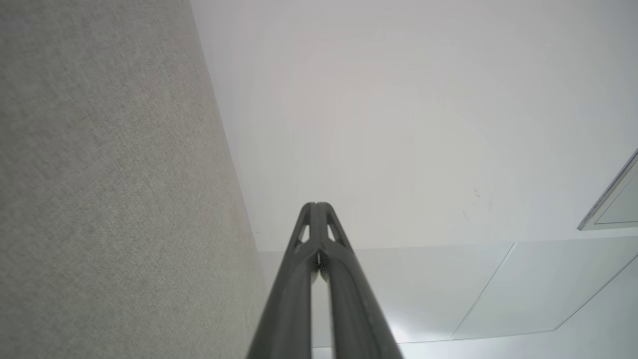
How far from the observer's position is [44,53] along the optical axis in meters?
0.12
